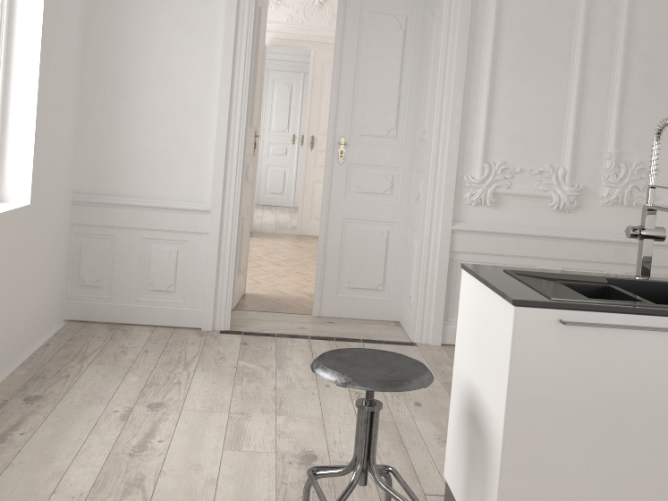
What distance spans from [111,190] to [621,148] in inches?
132

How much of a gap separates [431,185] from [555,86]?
105 centimetres

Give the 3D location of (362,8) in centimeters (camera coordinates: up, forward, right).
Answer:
(172, 551, 21)

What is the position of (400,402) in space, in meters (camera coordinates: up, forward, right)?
(-0.76, 4.08, 0.33)

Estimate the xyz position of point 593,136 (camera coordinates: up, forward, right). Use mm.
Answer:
(754, 5192, 1716)

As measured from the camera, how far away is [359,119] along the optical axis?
5630 millimetres

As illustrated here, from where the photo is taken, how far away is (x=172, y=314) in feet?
16.8

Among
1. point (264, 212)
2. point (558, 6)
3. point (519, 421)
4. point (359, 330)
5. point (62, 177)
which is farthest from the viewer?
point (264, 212)

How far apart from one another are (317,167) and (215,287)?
5.37m

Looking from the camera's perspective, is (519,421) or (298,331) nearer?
(519,421)

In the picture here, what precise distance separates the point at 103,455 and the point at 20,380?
100 cm

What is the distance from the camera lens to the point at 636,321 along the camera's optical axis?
2.30 m

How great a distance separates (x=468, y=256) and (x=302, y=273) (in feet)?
8.51

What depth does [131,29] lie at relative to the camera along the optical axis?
4873 mm

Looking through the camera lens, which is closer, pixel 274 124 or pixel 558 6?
pixel 558 6

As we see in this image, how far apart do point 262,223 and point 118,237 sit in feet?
20.8

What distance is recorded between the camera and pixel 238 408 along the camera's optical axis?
3797 millimetres

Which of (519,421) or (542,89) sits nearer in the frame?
(519,421)

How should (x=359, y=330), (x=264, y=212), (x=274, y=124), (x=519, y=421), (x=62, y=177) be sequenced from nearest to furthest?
(x=519, y=421) → (x=62, y=177) → (x=359, y=330) → (x=264, y=212) → (x=274, y=124)

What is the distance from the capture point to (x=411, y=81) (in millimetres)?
5609

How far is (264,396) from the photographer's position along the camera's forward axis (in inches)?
157

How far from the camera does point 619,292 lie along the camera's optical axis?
262 centimetres

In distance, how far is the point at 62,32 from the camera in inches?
172
